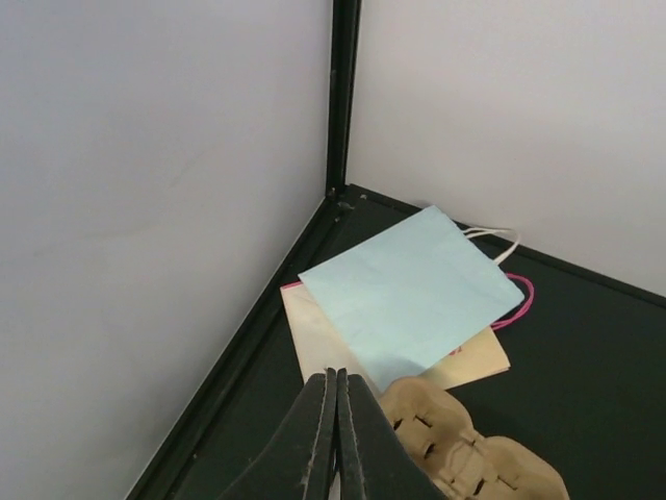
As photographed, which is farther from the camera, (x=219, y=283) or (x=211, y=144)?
(x=219, y=283)

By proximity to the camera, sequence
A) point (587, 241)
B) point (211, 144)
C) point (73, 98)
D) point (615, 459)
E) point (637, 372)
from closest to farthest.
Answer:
point (73, 98) → point (211, 144) → point (615, 459) → point (637, 372) → point (587, 241)

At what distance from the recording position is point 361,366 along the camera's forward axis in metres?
0.529

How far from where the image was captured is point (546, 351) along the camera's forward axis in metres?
0.574

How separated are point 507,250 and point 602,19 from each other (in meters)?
0.324

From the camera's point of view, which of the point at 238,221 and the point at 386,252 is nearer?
the point at 238,221

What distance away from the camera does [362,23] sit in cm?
54.4

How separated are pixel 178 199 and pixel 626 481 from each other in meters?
0.593

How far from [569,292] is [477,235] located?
0.166m

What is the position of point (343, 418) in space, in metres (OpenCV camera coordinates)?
(0.002, 0.028, 0.068)

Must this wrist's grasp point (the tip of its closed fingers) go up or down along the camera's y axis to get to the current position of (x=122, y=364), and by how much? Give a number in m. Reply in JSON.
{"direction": "down", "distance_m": 0.073}

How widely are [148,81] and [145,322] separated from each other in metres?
0.222

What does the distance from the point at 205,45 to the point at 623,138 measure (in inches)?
19.53

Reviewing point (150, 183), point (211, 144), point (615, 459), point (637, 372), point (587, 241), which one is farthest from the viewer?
point (587, 241)

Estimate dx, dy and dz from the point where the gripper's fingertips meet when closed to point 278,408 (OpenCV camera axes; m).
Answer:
(-0.071, 0.163, 0.416)

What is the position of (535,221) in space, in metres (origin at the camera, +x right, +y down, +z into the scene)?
(0.322, -0.050, 0.650)

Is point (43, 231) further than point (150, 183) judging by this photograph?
No

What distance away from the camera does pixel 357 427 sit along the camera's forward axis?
0.065 m

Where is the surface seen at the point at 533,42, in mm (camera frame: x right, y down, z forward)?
(232, -245, 469)

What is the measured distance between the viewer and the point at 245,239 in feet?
1.737

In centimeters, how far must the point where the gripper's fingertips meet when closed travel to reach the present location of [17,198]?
24.0

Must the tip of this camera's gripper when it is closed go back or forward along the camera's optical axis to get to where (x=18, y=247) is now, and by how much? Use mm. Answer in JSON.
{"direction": "forward", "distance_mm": 150}

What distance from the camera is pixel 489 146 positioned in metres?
0.591

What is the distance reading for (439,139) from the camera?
61.9 cm

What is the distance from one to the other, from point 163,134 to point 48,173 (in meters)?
0.099

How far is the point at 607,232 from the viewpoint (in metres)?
0.607

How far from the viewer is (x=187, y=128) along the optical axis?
34.9 centimetres
